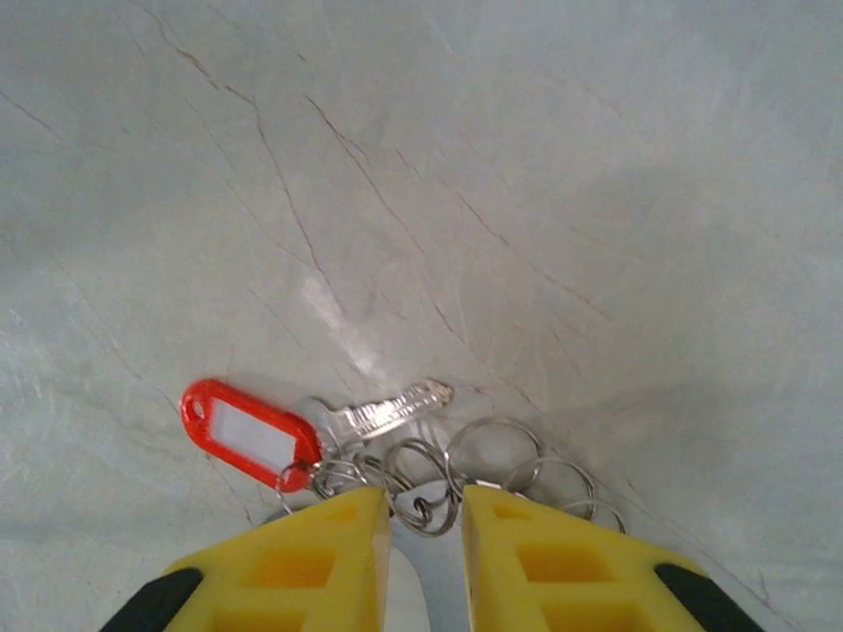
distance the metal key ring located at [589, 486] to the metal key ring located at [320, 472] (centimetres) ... 7.1
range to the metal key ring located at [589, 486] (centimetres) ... 11.9
